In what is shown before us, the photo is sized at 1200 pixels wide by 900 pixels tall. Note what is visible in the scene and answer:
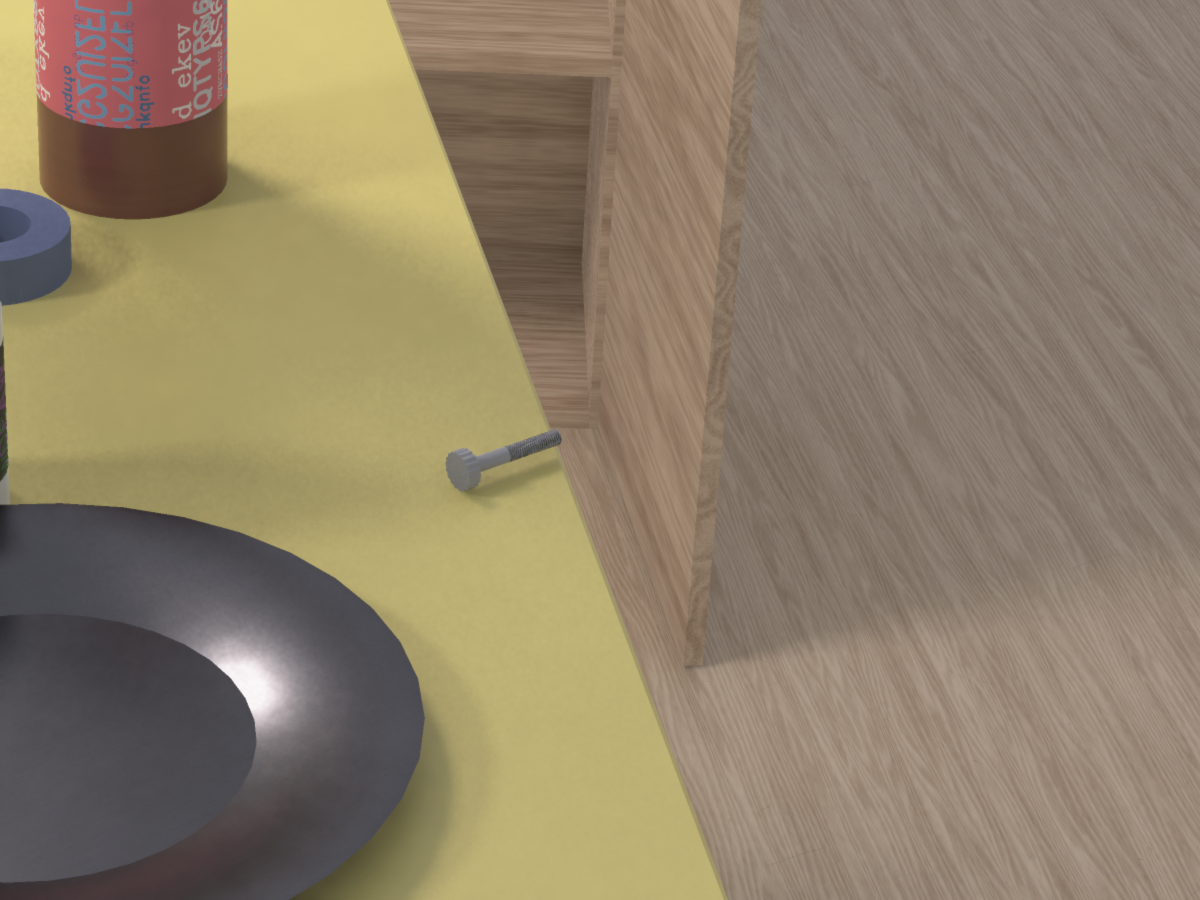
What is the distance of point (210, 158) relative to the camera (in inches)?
51.69

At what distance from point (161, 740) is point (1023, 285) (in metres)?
1.964

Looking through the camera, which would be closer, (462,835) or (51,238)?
(462,835)

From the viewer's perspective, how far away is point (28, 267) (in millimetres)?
1235

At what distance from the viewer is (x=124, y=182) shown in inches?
51.05

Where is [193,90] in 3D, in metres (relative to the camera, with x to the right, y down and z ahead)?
(-0.160, -0.141, 1.289)

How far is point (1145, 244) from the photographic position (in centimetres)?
296.7

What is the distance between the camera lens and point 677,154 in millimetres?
2284

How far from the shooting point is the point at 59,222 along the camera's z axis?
49.53 inches

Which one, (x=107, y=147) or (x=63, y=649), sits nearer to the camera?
(x=63, y=649)

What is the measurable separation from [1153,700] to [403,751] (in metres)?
1.434

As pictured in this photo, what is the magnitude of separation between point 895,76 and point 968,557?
2.903ft

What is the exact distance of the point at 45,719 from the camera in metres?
1.006

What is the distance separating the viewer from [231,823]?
3.159ft

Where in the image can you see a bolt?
(472, 465)

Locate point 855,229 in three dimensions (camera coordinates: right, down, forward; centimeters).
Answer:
(23.1, -19.9, 295.9)

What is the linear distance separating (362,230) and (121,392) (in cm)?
15.9

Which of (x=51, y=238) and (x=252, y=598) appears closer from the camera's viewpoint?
(x=252, y=598)
